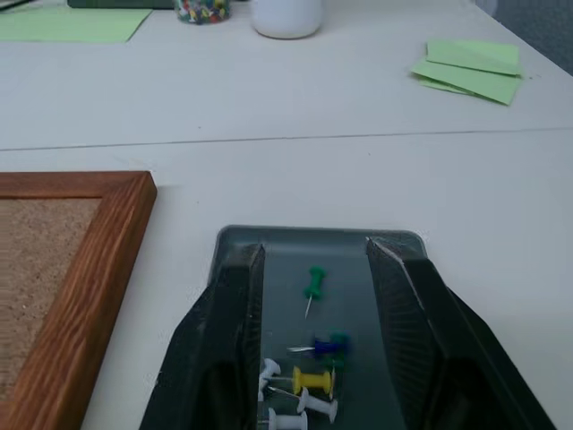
> Tell me the distance from the viewpoint to the dark-grey tray at 313,235. Answer in inches.
7.6 inches from the camera.
> How far is pixel 168,16 away from the dark-grey tray at 313,235 in inches?
roughly 15.5 inches
> Please identify which of pixel 171,234 and pixel 521,119 is nearest the camera.
Pixel 171,234 is nearer the lens.
> Going by depth from the camera, is pixel 278,374 the nearer one relative to pixel 245,411? Answer yes or no.
no
> how far apart pixel 278,374 and pixel 245,411
Answer in inches.
Looks like 3.7 inches.
> Estimate the distance between the camera and pixel 168,16. Answer in inches.
Roughly 17.3 inches from the viewpoint.
> Estimate the distance that separates pixel 171,234 and pixel 443,326. Answer in inches.
I get 6.5 inches.
> Can you see whether pixel 443,326 or pixel 25,237 is farther from the camera?
Pixel 25,237, by depth.
